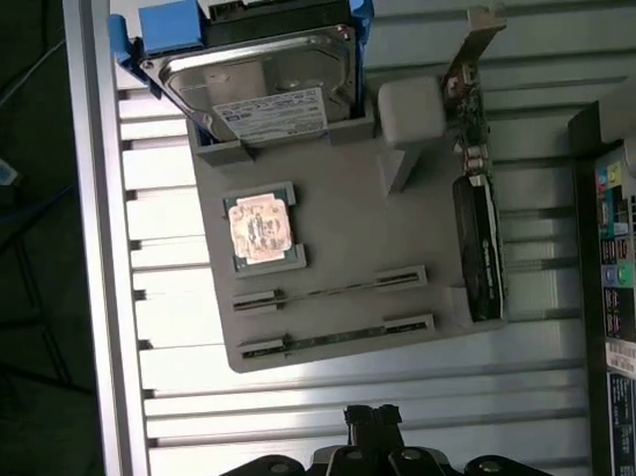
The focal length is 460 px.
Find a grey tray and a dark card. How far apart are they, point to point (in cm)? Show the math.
Grey tray: at (329, 197), depth ≈ 34.8 cm
Dark card: at (481, 248), depth ≈ 27.6 cm
Difference across the image ≈ 10.5 cm
Depth difference = 34.8 − 27.6 = 7.2 cm
Distance = √(difference across the image² + depth difference²) = √(10.5² + 7.2²) = 12.7 cm
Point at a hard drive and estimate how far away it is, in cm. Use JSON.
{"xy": [264, 81], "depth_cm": 23.4}
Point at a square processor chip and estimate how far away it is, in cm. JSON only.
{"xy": [261, 227], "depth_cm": 33.7}
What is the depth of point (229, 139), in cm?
31.2
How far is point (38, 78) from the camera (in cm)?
120.1
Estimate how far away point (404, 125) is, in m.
0.21
